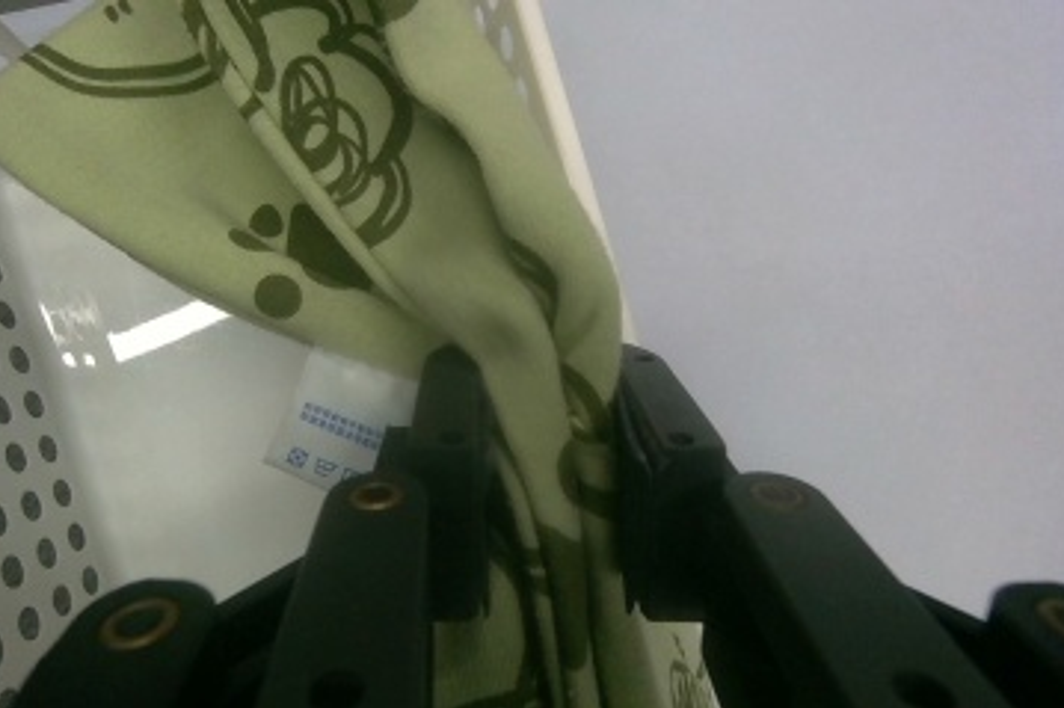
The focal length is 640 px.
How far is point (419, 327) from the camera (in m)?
0.12
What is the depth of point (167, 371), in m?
0.21
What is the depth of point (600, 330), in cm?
8.9
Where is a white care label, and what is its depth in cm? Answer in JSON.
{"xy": [339, 436], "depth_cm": 12.4}
